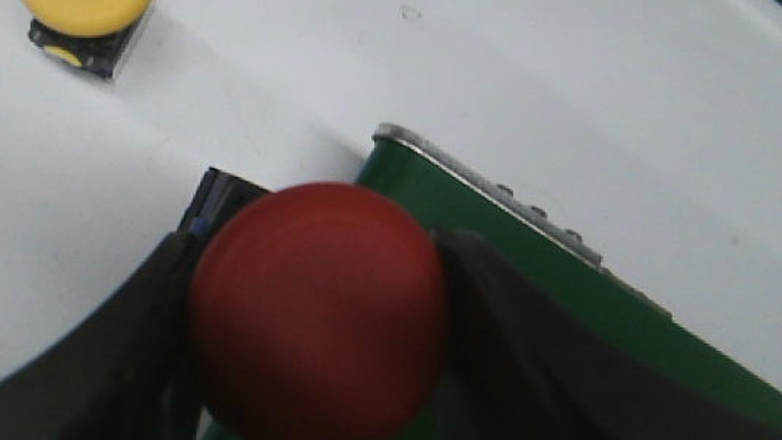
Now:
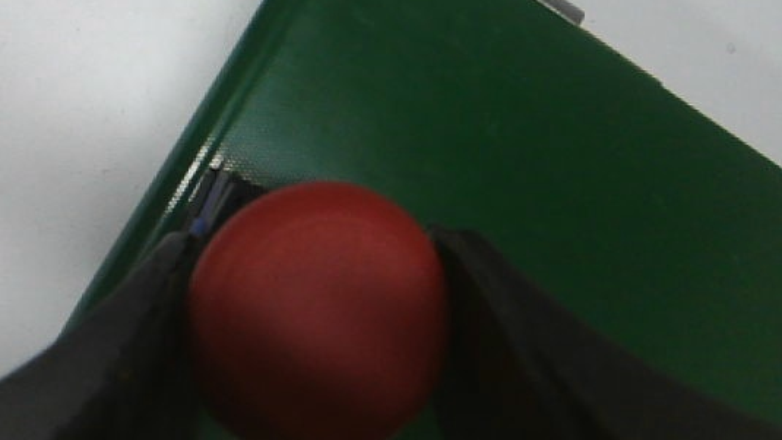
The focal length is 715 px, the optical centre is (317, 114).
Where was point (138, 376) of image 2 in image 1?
on the gripper
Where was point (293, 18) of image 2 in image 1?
hidden
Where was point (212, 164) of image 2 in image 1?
hidden
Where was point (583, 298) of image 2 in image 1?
out of view
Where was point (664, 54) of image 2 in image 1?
[673, 248]
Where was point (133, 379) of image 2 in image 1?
on the gripper
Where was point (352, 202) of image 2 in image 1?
on the gripper
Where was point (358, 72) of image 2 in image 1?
hidden
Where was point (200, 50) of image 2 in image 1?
hidden
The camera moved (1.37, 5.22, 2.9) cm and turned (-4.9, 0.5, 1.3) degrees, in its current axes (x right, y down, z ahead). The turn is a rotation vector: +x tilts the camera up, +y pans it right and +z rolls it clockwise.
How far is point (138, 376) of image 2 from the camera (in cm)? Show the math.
Same point in image 1: it moves with the camera, so can't triangulate
Estimated depth ~ 8.2 cm
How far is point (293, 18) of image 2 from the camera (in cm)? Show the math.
Same point in image 1: hidden, so can't triangulate
Estimated depth ~ 18.6 cm
